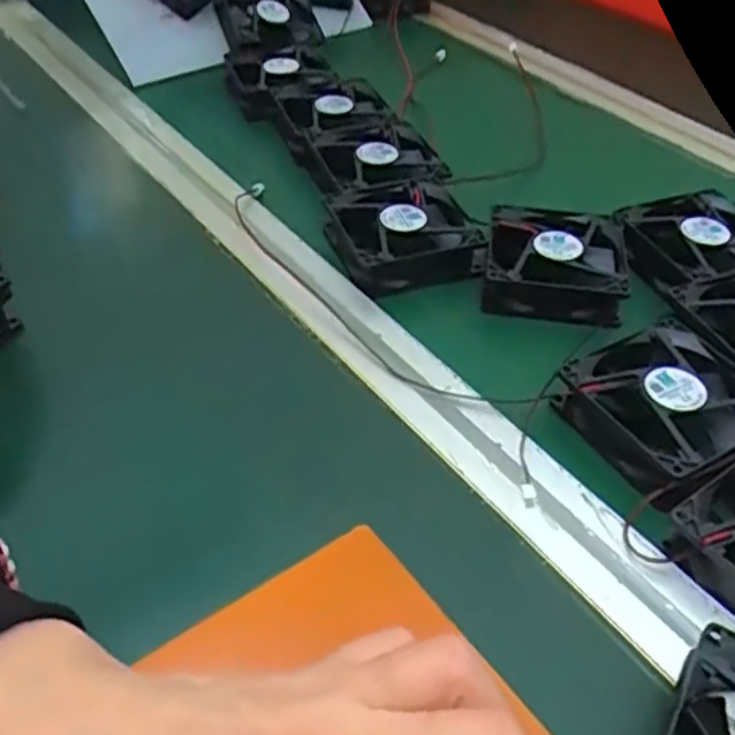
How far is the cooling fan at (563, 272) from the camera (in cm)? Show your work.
Endpoints: (486, 259), (628, 275)
Real size: about 8.6 cm
Apparent size = sqrt((628 - 486)^2 + (275 - 259)^2) = 143 px
Focal length: about 770 px
Distance = focal length * real size / apparent size = 770 * 8.6 / 143 = 46.3 cm
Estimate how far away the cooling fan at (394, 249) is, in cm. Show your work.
Endpoints: (327, 239), (487, 239)
Real size: about 10.1 cm
Apparent size = 487 - 327 = 160 px
Distance = focal length * real size / apparent size = 770 * 10.1 / 160 = 48.6 cm
